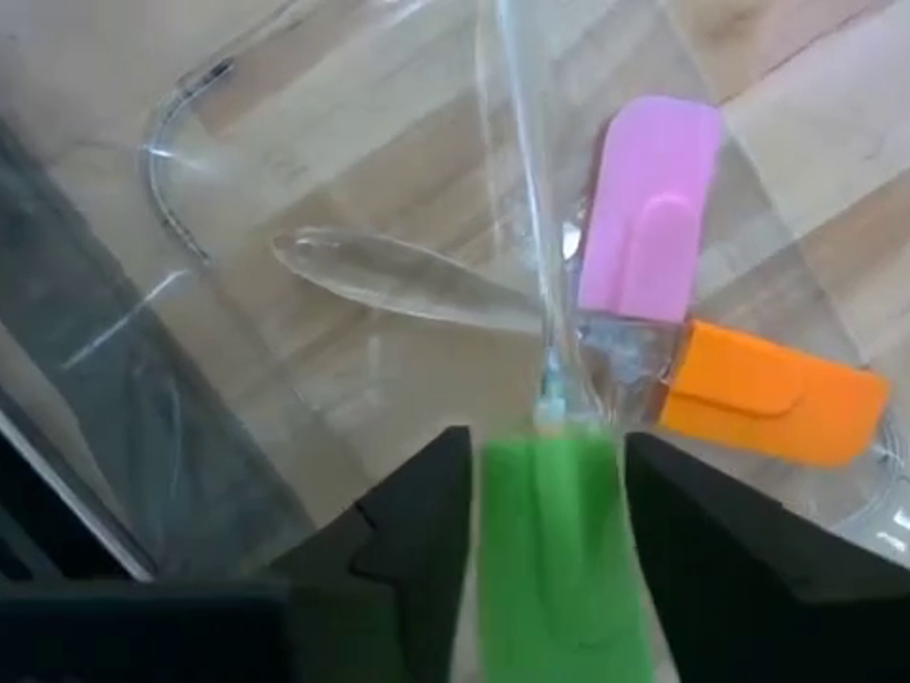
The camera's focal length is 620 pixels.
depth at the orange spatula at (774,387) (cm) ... 18.0
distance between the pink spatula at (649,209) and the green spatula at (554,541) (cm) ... 10.5
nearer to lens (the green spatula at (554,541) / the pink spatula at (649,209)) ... green spatula
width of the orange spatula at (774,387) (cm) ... 3.4
